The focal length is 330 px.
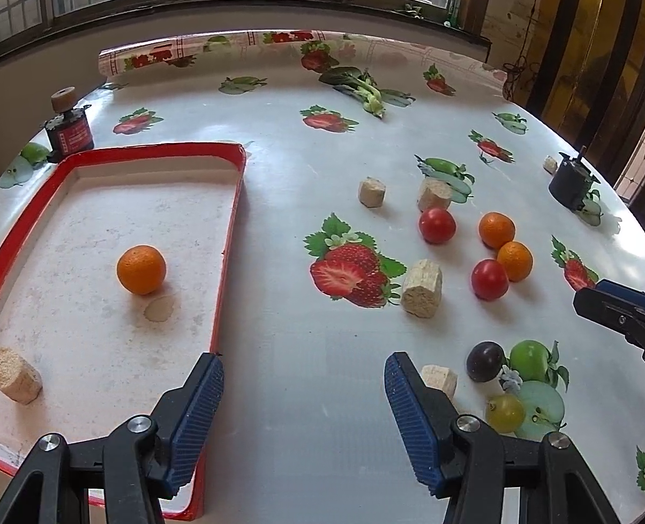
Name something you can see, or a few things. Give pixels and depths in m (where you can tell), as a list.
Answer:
- round counter (320,457): 0.156 m
- green grape (505,412): 0.163 m
- small red-labelled jar (70,134): 0.289 m
- small tan block (440,381)
- red-rimmed tray (234,221)
- dark plum (485,360): 0.186 m

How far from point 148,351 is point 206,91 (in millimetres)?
451

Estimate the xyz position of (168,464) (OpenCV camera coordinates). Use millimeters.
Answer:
(-36, 48, 61)

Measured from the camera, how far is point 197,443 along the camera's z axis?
3.07 inches

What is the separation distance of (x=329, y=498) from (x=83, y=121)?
1.479ft

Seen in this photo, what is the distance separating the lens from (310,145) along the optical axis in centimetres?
36.4

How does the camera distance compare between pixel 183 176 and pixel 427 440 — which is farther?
pixel 183 176

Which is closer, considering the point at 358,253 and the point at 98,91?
the point at 358,253

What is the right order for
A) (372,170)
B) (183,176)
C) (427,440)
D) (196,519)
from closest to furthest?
(427,440) < (196,519) < (183,176) < (372,170)

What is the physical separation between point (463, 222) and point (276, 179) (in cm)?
19.0

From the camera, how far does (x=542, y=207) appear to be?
0.36m

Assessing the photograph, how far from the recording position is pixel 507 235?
0.892 feet

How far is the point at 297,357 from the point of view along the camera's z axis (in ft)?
0.64

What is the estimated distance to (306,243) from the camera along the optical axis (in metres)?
0.26

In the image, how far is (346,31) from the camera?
1.10m

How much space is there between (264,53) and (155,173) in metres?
0.39

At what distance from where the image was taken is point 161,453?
0.208 feet

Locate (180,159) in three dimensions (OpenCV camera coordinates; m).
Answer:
(-0.140, -0.103, 0.296)
